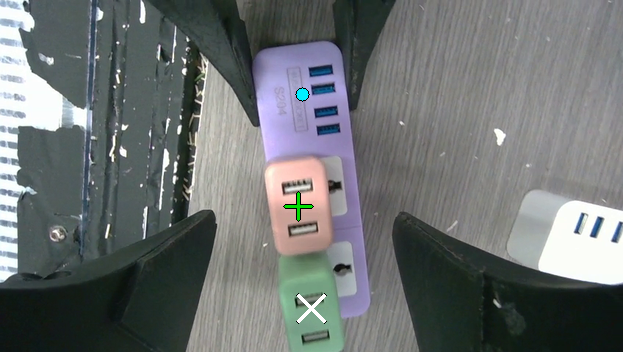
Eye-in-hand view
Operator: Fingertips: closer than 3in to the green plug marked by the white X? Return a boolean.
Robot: True
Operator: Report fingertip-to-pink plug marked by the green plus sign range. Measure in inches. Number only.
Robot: 0.9
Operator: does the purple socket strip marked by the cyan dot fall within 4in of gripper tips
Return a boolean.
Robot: True
